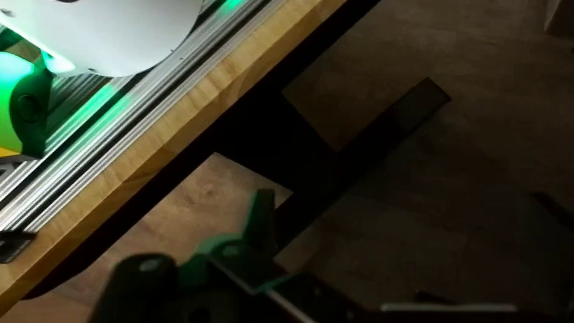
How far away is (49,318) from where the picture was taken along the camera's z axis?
1.072m

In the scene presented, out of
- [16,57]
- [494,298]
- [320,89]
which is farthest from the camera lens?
[320,89]

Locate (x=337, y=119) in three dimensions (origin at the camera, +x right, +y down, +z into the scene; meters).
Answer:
(0.130, -0.106, 1.143)

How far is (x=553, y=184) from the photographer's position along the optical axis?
37.80 inches

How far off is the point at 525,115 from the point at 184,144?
0.869m

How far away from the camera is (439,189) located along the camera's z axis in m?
1.030

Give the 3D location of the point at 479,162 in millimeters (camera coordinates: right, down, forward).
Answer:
(441, 3, 1017)

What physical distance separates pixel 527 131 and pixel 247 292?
1062 mm

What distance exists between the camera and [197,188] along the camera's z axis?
1217 millimetres

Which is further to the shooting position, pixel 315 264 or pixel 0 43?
pixel 315 264

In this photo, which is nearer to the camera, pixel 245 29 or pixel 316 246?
pixel 245 29

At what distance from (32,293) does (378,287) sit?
74.2 centimetres

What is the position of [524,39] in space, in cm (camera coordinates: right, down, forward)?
(56.4, -29.0, 104.8)

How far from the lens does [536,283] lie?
0.927 meters

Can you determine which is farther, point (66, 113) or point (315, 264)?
point (315, 264)

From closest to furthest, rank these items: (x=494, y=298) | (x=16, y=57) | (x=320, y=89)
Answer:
(x=16, y=57) < (x=494, y=298) < (x=320, y=89)

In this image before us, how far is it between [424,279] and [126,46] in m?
0.848

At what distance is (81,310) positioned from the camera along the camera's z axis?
1.122m

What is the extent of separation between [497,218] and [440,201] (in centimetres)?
12.5

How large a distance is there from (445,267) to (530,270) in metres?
0.172

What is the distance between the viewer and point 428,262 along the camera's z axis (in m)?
1.003

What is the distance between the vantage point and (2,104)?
0.365 meters

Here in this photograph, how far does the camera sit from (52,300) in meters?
1.120
